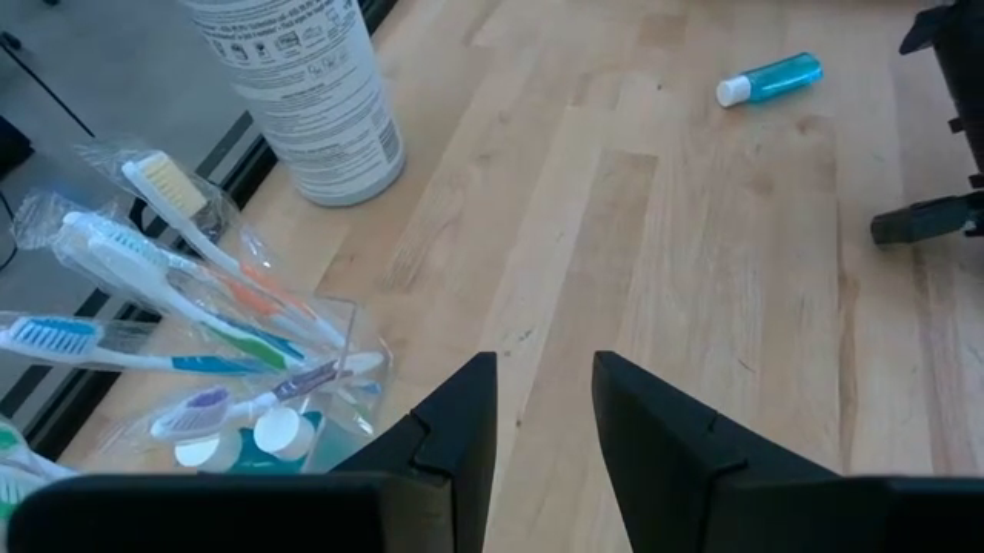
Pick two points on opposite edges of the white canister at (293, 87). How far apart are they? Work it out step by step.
Physical size: about 9.7 cm
Opposite edges: (252, 113), (369, 42)
Size in pixels = sqrt((369 - 252)^2 + (113 - 42)^2) = 137 px
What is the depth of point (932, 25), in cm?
32.3
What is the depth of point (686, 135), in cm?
43.6
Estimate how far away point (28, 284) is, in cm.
153.8
